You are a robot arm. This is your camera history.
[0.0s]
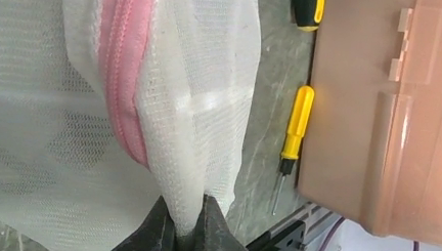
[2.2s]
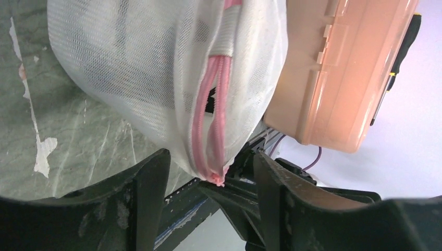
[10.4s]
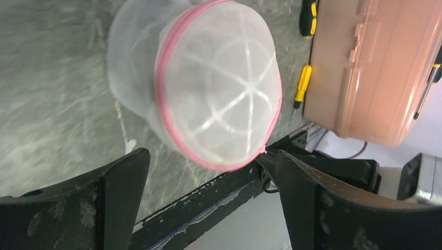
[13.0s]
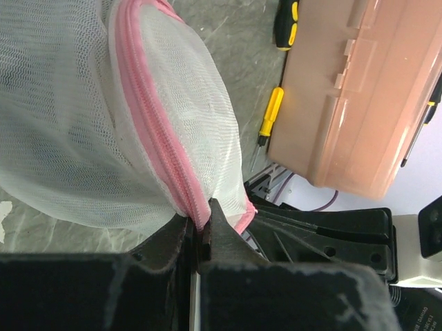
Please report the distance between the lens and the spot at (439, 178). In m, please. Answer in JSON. {"value_m": 0.604}
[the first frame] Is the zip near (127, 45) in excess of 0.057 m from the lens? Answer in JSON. {"value": true}
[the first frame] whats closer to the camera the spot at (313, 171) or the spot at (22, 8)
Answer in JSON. {"value": "spot at (22, 8)"}
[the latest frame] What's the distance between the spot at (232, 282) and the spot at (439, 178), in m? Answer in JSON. {"value_m": 0.721}
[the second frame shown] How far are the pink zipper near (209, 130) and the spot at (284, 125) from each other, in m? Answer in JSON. {"value_m": 0.396}
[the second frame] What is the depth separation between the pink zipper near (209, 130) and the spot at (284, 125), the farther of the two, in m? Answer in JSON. {"value_m": 0.366}
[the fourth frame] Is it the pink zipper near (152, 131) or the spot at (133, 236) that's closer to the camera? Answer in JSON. {"value": "pink zipper near (152, 131)"}
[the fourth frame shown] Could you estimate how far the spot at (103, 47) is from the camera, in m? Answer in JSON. {"value_m": 0.111}
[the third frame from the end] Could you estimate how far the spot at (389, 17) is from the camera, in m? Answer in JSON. {"value_m": 0.364}
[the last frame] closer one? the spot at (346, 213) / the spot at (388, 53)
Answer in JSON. {"value": "spot at (346, 213)"}
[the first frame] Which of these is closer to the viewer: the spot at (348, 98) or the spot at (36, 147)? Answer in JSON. {"value": "spot at (36, 147)"}
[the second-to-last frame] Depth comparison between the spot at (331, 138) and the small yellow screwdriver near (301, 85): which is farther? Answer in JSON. {"value": "spot at (331, 138)"}
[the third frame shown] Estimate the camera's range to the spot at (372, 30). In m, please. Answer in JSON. {"value_m": 0.392}
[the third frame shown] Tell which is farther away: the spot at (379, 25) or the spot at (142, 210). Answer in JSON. {"value": "spot at (379, 25)"}
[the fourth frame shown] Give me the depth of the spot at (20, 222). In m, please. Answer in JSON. {"value_m": 0.217}
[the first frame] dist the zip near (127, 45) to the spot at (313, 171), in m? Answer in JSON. {"value_m": 0.432}
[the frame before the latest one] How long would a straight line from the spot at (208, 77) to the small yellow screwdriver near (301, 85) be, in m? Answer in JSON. {"value_m": 0.387}
